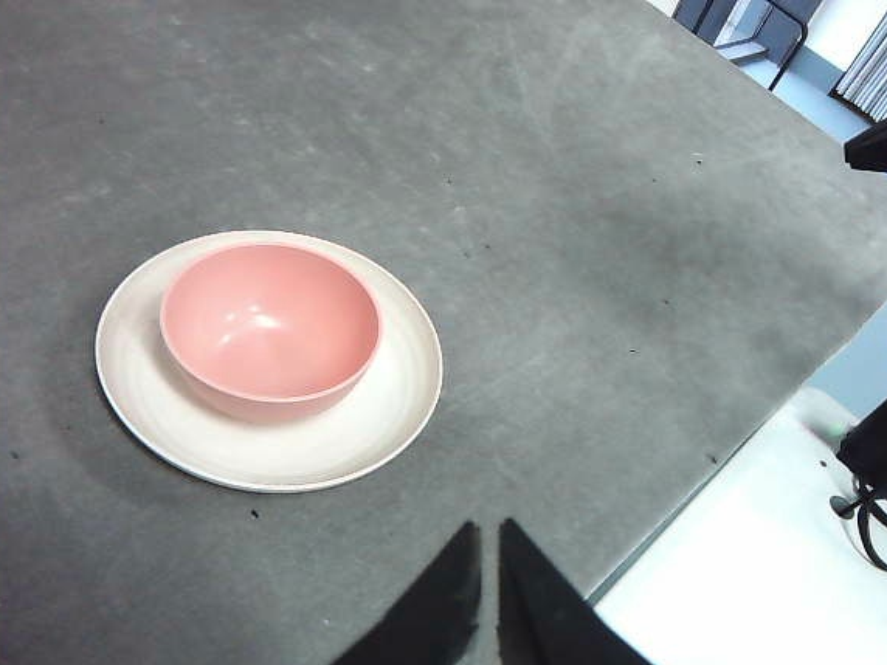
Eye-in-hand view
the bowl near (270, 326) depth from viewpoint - 46.9 centimetres
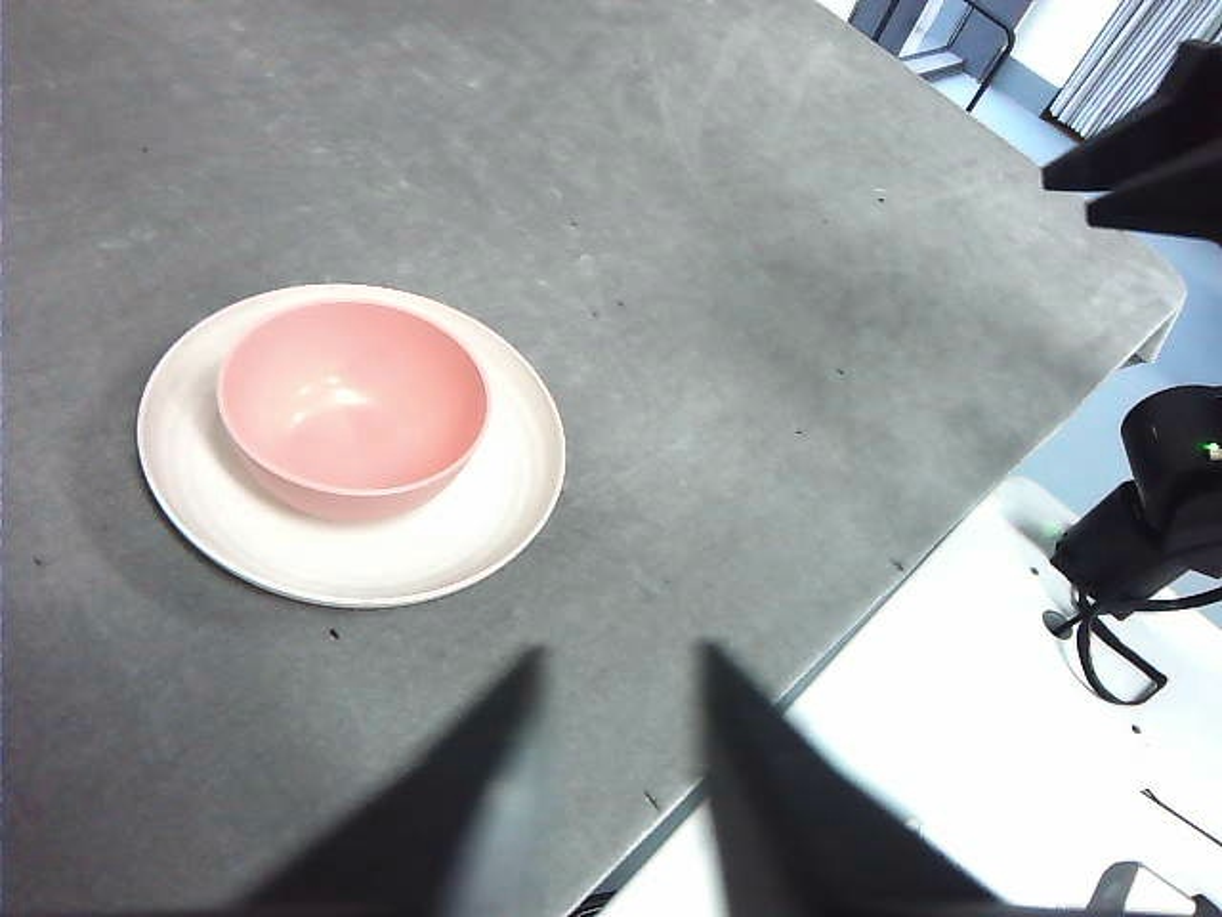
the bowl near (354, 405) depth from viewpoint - 46.7 centimetres
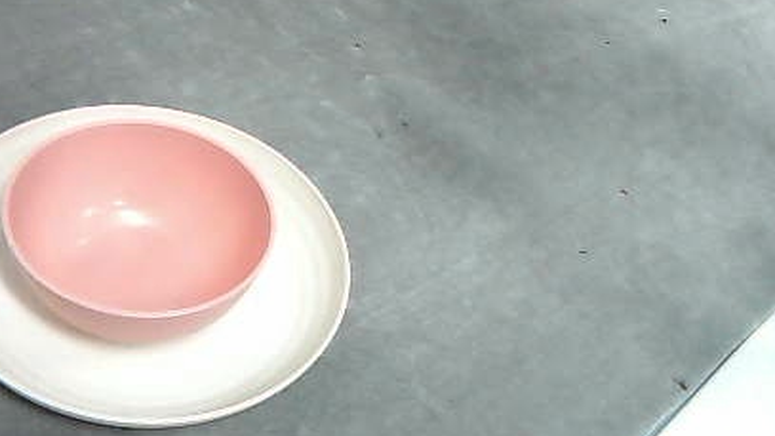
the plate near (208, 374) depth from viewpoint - 42.3 centimetres
